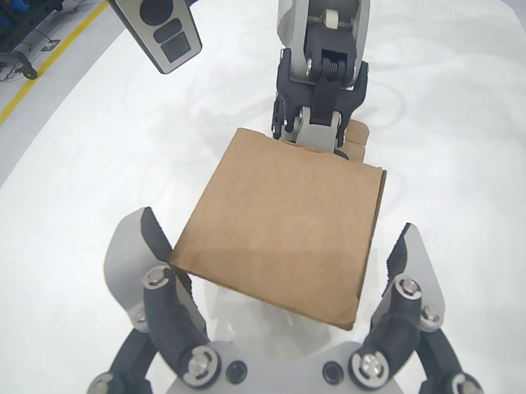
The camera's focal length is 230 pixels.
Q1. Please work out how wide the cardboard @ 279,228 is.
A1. Around 7.9 centimeters across.

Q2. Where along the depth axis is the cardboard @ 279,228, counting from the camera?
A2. Depth: 9.7 centimeters.

